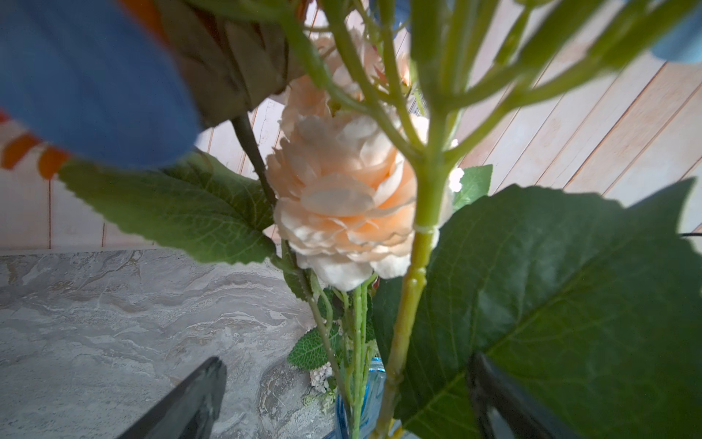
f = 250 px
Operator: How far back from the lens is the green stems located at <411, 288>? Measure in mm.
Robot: 81 millimeters
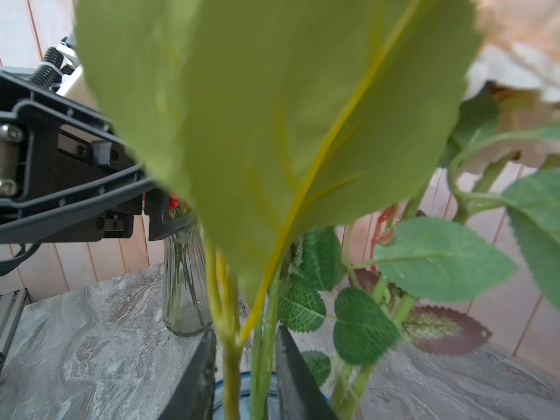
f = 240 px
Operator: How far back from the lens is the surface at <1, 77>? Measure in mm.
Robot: 77 millimeters
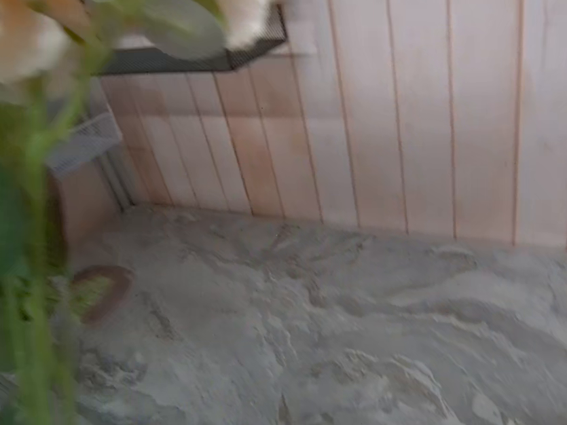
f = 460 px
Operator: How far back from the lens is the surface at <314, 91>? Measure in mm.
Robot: 621 millimeters
